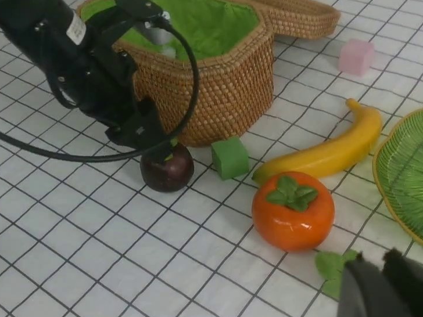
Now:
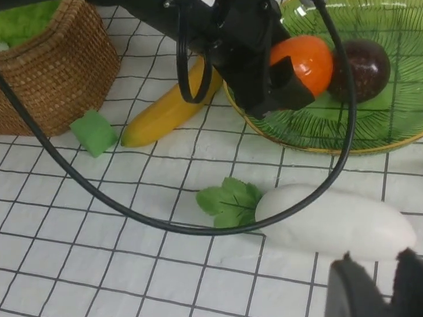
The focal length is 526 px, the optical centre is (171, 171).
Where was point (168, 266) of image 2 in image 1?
[262, 307]
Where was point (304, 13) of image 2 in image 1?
out of view
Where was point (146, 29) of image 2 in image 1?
[306, 79]
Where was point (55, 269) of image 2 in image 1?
[157, 266]
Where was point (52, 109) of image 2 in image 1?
[200, 123]
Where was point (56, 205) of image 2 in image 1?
[174, 209]
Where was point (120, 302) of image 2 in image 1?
out of view
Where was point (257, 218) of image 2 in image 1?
hidden
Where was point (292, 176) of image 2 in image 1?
hidden
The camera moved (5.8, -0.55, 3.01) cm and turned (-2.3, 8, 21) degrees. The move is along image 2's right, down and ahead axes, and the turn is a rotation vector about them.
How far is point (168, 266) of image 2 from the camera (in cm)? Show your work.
In image 1: (262, 307)
Lens distortion: small
Corrected for the turn = (262, 307) rotated by (2.3, -8, -21) degrees = (226, 255)
Disparity in x = 226 - 168 = 58 px
Pixels from centre = 226 - 171 = 55 px
Depth = (focal length * move right - pixels from centre * move ahead) / disparity = (526 * 5.8 - 55 * 3.01) / 58 = (3050.8 - 165.55) / 58 = 2885.25 / 58 = 49.7 cm
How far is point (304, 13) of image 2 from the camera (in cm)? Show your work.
In image 1: out of view, so can't triangulate
Estimated depth: about 60.6 cm
